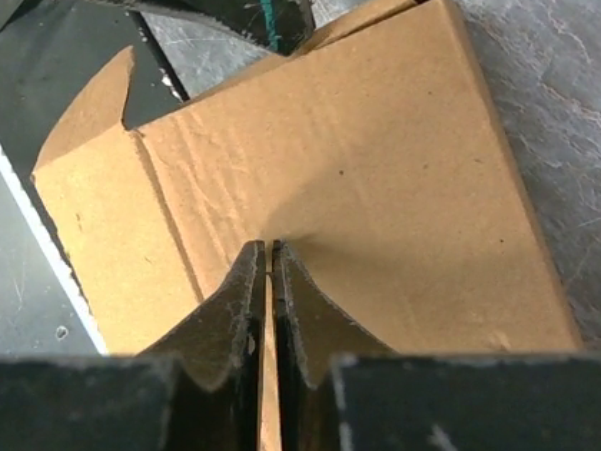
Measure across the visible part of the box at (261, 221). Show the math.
Real size ≈ 13.0 cm
Edge pixels: (75, 267), (513, 160)
Apparent size = √((513 − 75)² + (267 − 160)²) = 451 px
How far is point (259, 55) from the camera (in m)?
0.22
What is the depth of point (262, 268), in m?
0.13
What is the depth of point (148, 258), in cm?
16.3
